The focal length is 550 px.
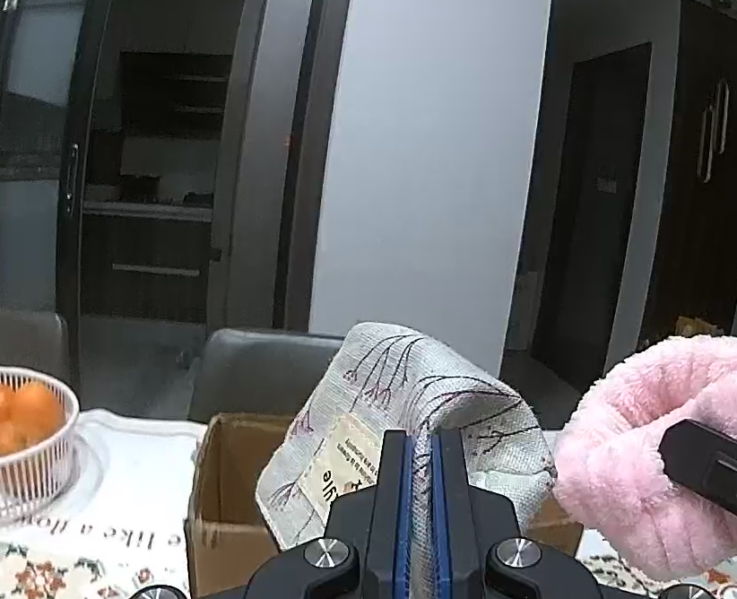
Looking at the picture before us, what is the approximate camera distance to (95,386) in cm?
230.3

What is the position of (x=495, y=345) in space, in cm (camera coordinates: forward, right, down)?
(162.1, 37.9, 13.9)

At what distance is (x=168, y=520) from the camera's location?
0.483 metres

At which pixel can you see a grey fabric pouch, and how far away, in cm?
(392, 405), 13.5 cm

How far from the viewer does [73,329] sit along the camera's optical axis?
59.93 inches

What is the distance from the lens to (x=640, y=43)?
2.591 metres

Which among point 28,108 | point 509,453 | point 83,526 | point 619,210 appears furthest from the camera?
point 619,210

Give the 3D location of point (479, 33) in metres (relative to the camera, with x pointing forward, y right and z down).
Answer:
(1.409, 0.299, -0.754)

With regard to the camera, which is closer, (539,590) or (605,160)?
(539,590)

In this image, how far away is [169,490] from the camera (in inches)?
21.03

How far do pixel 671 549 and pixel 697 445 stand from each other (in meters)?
0.033

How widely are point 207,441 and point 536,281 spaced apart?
3.588 m

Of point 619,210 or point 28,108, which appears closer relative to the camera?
point 28,108

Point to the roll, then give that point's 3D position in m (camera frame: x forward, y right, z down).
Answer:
[624, 463], at (0.145, 0.075, 0.049)

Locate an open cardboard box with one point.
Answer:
(230, 486)

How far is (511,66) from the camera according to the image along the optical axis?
1.441 metres

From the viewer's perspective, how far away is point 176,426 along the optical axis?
26.60 inches

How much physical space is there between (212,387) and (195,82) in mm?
2628

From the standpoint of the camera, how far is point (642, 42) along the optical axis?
257.4cm

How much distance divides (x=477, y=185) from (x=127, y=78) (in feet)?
7.733
